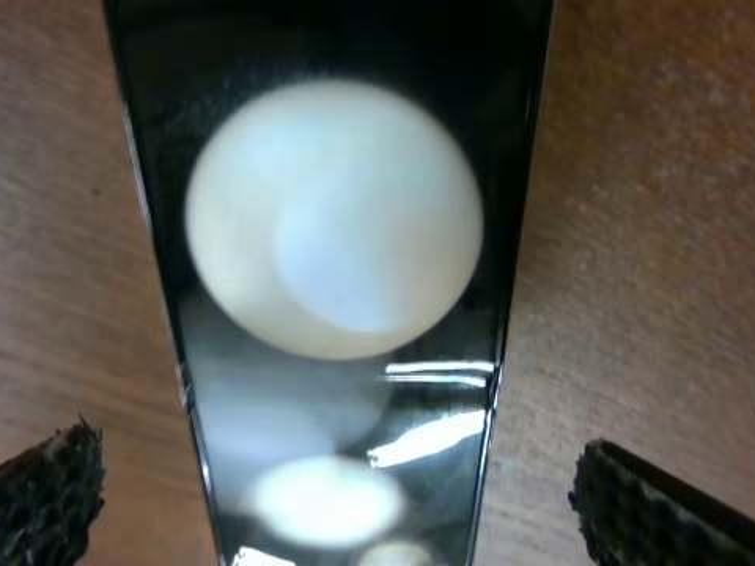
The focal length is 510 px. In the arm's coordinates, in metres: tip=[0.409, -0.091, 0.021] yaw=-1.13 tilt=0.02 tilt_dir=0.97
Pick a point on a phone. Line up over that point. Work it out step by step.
Phone: pixel (342, 442)
Going straight down, the gripper lands at: (346, 381)
Error right in the picture ~ -0.001 m
Error up in the picture ~ -0.018 m
Picture right, in the arm's axes = (cos(yaw), sin(yaw)) = (cos(-1.13), sin(-1.13)) = (0.427, -0.904)
Picture up, in the arm's axes = (-sin(yaw), cos(yaw)) = (0.904, 0.427)
Move = error right * picture right + error up * picture up = -0.001 * (0.427, -0.904) + (-0.018) * (0.904, 0.427) = (-0.017, -0.007) m
New position = tip + move = (0.409, -0.091) + (-0.017, -0.007) = (0.392, -0.098) m
Length of the move = sqrt((-0.017)**2 + (-0.007)**2) = 0.018 m
Lined up to begin with (within 0.02 m)? 0.018 < 0.02, so yes
